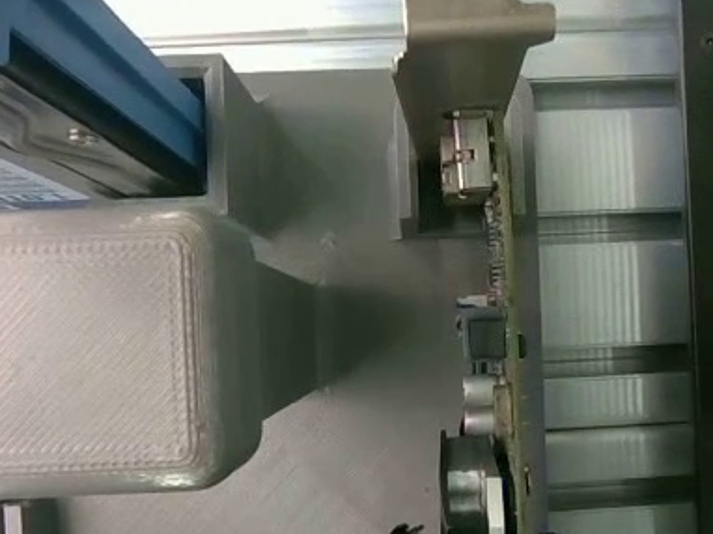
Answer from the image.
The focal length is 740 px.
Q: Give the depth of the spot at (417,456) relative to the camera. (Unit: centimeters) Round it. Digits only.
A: 21
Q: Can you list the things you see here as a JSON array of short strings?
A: ["upright circuit board with a metal bracket", "blue and metallic object", "grey holders", "grey rounded gripper part", "grey base surface", "silver ridged metal panels"]
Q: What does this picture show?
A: A close view from above of a circuit board with a metal bracket standing upright in a grey holder, with a blue and metallic object in another holder and a rounded grey gripper part at the left.
